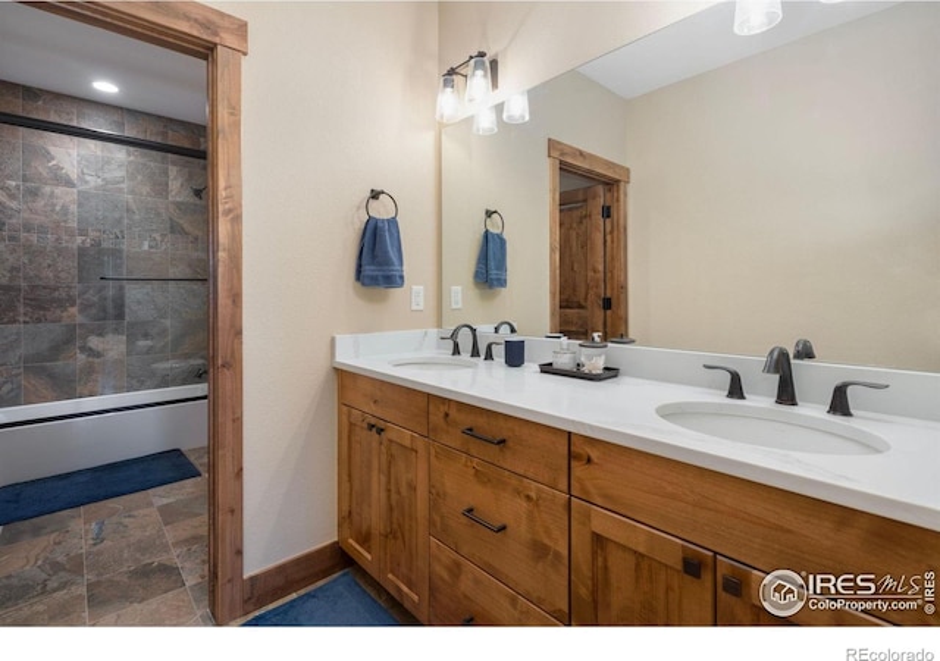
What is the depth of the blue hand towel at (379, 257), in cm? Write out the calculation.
Edges: (379, 217), (379, 288)
Physical size ≈ 30.0 cm
Size in pixels = 288 − 217 = 71 px
Focal length ≈ 450 px
Distance from the camera = focal length × physical size ÷ size in pixels = 450 × 30.0 ÷ 71 = 190.1 cm
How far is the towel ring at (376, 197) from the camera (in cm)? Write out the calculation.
Edges: (365, 204), (398, 204)
Physical size ≈ 14.4 cm
Size in pixels = 398 − 365 = 33 px
Distance from the camera = focal length × physical size ÷ size in pixels = 450 × 14.4 ÷ 33 = 196.4 cm
